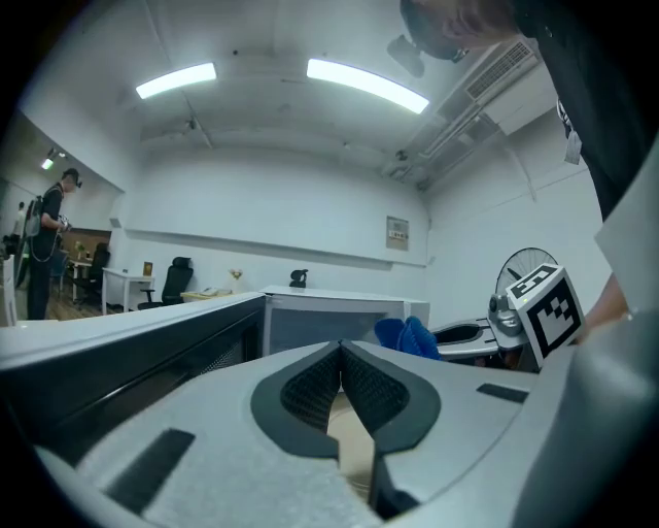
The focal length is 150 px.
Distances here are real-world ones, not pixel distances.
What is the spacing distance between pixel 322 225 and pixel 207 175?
6.713ft

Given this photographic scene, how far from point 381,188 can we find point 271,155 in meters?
1.911

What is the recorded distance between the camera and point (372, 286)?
2.373m

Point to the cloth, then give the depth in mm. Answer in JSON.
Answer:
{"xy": [405, 333], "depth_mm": 152}

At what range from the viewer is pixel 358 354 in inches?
3.50

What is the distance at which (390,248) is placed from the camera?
242.2cm

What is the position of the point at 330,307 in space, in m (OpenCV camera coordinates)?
(-0.007, 0.092, 0.323)

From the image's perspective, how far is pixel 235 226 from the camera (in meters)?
1.943

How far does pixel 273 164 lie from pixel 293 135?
54.0cm

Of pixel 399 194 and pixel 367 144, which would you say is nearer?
pixel 367 144

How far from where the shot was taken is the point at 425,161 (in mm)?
2024

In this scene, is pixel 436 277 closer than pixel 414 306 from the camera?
No

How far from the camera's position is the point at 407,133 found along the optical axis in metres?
1.707

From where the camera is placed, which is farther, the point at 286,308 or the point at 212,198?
the point at 212,198

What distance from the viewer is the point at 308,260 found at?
219.0cm

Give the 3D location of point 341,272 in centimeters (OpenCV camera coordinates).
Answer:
(12.0, 12.3, 228.1)

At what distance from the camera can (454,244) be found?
2012 millimetres

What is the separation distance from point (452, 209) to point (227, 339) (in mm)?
2929
